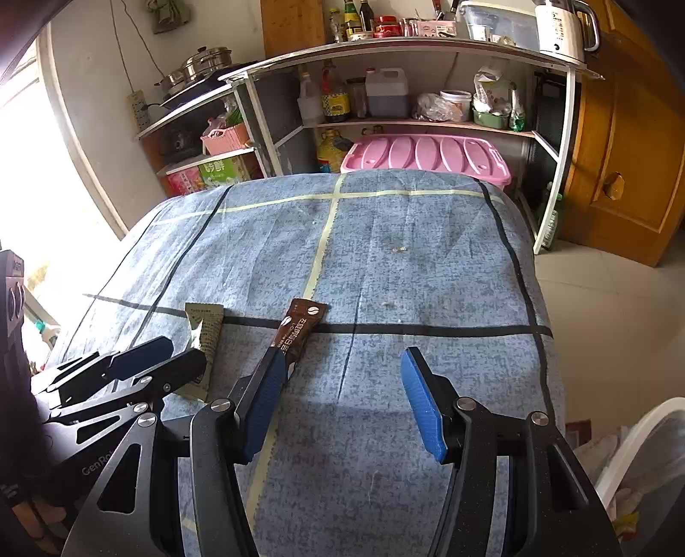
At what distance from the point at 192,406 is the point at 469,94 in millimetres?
1174

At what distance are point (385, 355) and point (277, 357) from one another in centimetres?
6.7

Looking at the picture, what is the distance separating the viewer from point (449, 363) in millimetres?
137

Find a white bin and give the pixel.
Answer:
(642,463)

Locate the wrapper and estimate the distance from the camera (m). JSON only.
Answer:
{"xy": [206, 339], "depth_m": 0.167}

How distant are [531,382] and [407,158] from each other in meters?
0.792

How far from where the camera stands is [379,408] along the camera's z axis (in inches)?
5.06

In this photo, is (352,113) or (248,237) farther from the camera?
(352,113)

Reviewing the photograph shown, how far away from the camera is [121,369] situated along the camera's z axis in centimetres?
12.8

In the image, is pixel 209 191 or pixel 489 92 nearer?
pixel 209 191

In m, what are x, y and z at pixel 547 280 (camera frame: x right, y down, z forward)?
(0.740, -0.028, 0.730)

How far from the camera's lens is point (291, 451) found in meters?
0.121

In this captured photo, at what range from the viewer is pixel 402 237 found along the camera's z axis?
0.212 meters

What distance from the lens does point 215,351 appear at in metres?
0.173

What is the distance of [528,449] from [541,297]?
0.154 metres

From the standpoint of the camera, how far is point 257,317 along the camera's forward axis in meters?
0.187

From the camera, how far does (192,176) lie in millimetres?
1067

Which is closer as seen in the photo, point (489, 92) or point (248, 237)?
point (248, 237)

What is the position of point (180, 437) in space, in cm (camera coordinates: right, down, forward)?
(-5.1, 4.8, 6.3)

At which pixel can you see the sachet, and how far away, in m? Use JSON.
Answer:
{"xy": [302, 328], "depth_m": 0.170}
